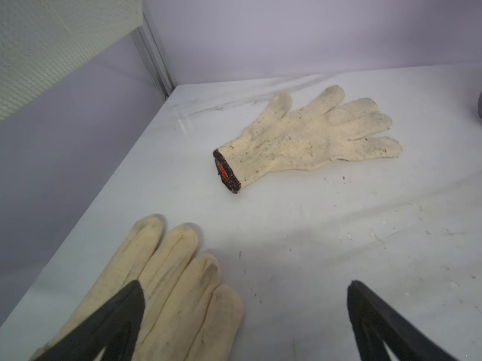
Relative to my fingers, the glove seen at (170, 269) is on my left.
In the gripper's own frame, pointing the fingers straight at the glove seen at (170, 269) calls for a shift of 67 mm left and 58 mm down.
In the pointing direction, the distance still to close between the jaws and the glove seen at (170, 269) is 62 mm.
